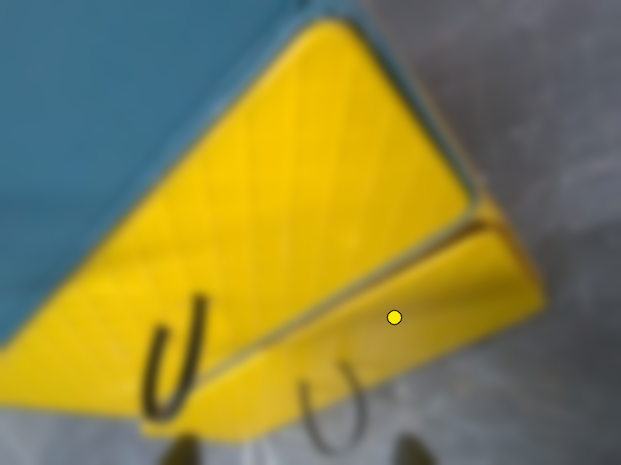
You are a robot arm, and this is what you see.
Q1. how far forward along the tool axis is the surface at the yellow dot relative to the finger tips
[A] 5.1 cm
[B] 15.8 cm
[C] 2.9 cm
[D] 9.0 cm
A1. [A] 5.1 cm

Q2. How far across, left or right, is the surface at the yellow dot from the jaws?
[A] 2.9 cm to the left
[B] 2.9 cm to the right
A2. [B] 2.9 cm to the right

